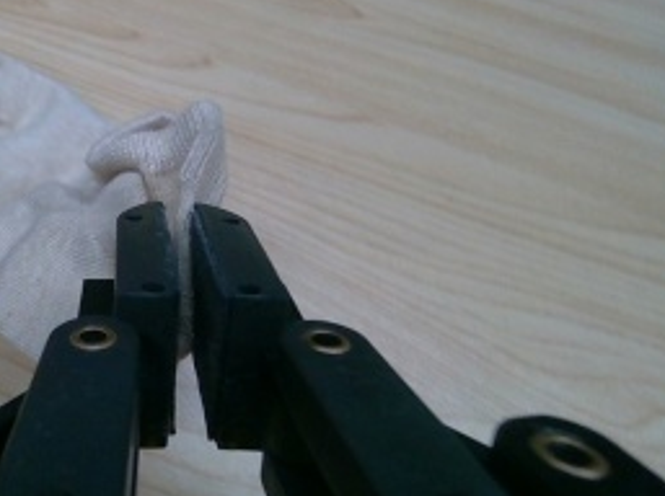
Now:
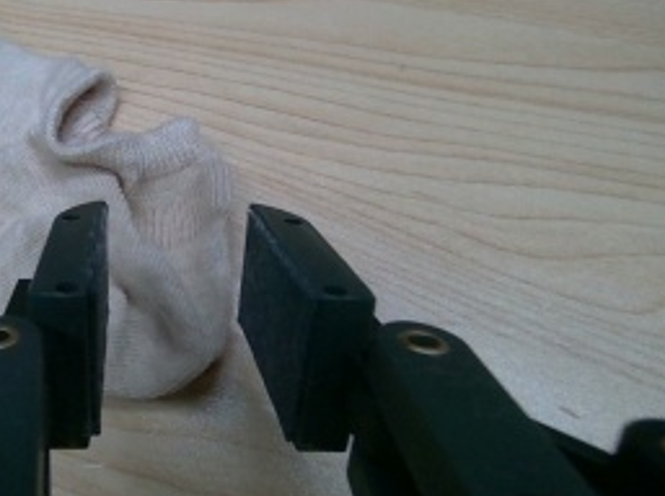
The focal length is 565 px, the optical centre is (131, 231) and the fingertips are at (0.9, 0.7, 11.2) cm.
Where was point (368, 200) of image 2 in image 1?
[429, 312]
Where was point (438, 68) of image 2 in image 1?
[478, 205]
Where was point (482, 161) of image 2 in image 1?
[513, 290]
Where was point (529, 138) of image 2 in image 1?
[546, 275]
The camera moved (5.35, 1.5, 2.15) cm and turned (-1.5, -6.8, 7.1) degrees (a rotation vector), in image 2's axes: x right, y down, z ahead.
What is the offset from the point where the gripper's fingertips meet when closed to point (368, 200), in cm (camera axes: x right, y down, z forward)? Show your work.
Same point in image 1: (429, 312)
Lens distortion: small
Corrected for the turn = (429, 312) rotated by (1.5, 6.8, -7.1) degrees = (527, 258)
Disparity in x = 527 − 368 = 159 px
Pixels from centre = 527 − 131 = 396 px
Depth = (focal length × move right − pixels from centre × move ahead) / disparity = (565 × 5.35 − 396 × 2.15) / 159 = (3022.75 − 851.4) / 159 = 2171.35 / 159 = 13.7 cm
Right of the camera = (x − centre x) × depth / focal length = (368 − 131) × 13.7 / 565 = 5.7 cm
Down from the camera = (y − centre y) × depth / focal length = (200 − 231) × 13.7 / 565 = -0.8 cm
From the fingertips = (right, down, depth) − fingertips = (5.7, -0.8, 13.7) − (0.9, 0.7, 11.2) = (4.8, -1.5, 2.5) cm
Between the fingers? no
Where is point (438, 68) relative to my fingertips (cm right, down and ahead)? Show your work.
Same point in image 1: (478, 205)
Lens distortion: small
Corrected for the turn = (478, 205) rotated by (1.5, 6.8, -7.1) degrees = (571, 136)
Disparity in x = 571 − 438 = 133 px
Pixels from centre = 571 − 131 = 440 px
Depth = (focal length × move right − pixels from centre × move ahead) / disparity = (565 × 5.35 − 440 × 2.15) / 133 = (3022.75 − 946) / 133 = 2076.75 / 133 = 15.6 cm
Right of the camera ≈ 8.6 cm
Down from the camera ≈ -4.6 cm
From the fingertips = (right, down, depth) − fingertips = (8.6, -4.6, 15.6) − (0.9, 0.7, 11.2) = (7.7, -5.3, 4.4) cm
Between the fingers? no
